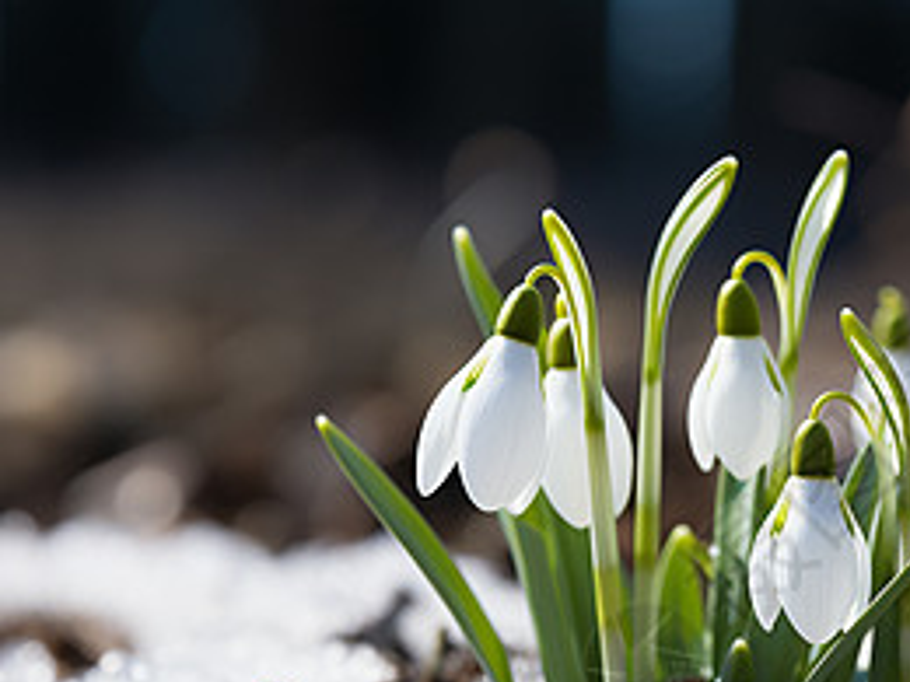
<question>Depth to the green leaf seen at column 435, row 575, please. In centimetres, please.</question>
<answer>32.7 cm</answer>
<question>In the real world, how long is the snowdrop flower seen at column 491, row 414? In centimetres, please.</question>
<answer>2.7 cm</answer>
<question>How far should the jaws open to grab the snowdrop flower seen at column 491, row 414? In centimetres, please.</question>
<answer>1.4 cm</answer>
